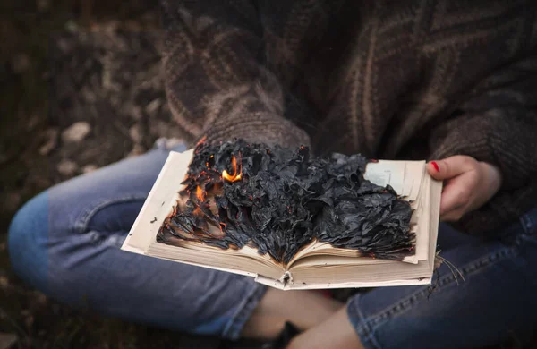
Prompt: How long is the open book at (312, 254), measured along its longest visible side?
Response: 26.4 centimeters

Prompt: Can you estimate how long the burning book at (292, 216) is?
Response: 25.5 centimeters

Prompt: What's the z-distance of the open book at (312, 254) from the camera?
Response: 66.6 centimeters

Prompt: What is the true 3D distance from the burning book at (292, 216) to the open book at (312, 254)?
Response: 3.7 centimeters

